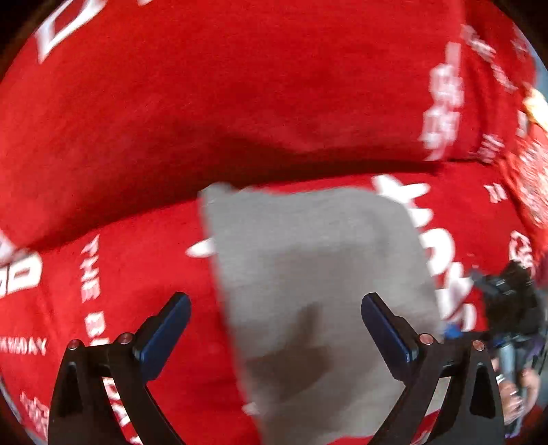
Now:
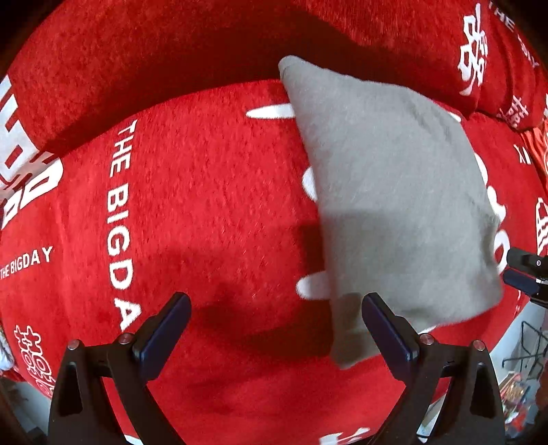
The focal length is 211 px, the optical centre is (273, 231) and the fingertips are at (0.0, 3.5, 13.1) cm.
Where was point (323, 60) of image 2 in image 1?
[258, 178]
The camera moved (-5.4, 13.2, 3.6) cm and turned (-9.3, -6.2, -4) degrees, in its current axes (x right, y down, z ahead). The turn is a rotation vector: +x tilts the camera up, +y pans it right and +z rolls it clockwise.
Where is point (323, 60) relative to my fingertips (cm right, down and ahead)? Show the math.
Match in image 1: (258, 178)
Lens distortion: too large to triangulate
Estimated depth ≈ 19.0 cm
Right of the camera ≈ 6.1 cm
Down from the camera ≈ -20.9 cm
Offset = (right, down, depth) - fingertips = (6.1, -20.9, 19.0) - (0.0, 3.5, 13.1) = (6.1, -24.4, 5.9) cm
Would the fingertips close on that exact spot? no
